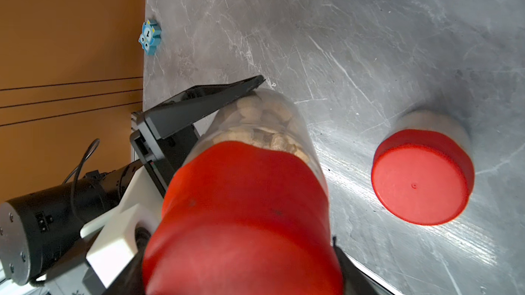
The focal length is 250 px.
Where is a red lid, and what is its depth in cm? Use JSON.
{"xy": [423, 168], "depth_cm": 19.6}
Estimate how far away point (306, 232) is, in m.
0.07
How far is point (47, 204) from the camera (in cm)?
18.4
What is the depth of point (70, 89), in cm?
58.8
